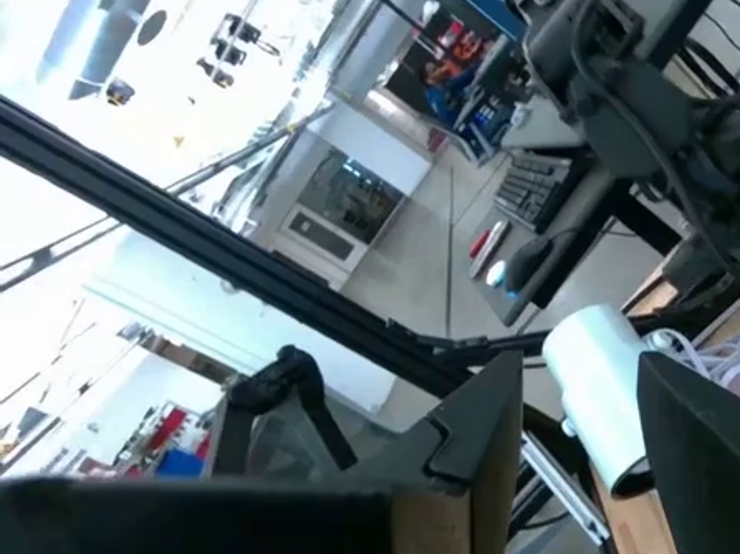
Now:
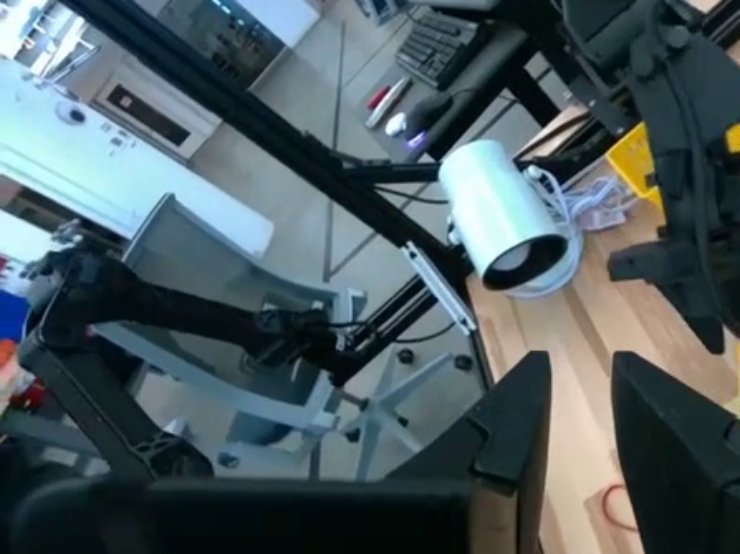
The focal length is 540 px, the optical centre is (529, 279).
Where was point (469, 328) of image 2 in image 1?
[600, 535]
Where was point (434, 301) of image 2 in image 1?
[552, 494]
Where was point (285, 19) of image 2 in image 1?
[403, 173]
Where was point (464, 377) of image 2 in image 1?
hidden
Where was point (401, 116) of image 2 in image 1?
[501, 265]
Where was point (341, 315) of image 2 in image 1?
hidden
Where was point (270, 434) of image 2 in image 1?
out of view
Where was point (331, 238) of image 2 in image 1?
hidden
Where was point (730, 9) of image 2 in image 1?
out of view
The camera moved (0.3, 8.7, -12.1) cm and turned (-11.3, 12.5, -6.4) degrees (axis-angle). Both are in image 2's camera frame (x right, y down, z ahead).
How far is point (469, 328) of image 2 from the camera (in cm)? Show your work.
In image 1: (600, 535)
Lens distortion: small
Without the rotation = (600, 535) rotated by (11.3, -12.5, 6.4) degrees = (459, 414)
Shift in y = 414 - 328 = 86 px
Pixels from centre = 414 - 279 = 135 px
Depth = (focal length * move down - pixels from centre * move ahead) / shift = (540 * 8.7 - 135 * (-12.1)) / 86 = (4698 - (-1633.5)) / 86 = 6331.5 / 86 = 73.6 cm
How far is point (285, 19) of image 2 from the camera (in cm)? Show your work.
In image 1: (403, 173)
Lens distortion: small
Without the rotation = (403, 173) rotated by (11.3, -12.5, 6.4) degrees = (278, 19)
Shift in x = 278 - 285 = -7 px, too small to triangulate
Depth ~ 491.7 cm
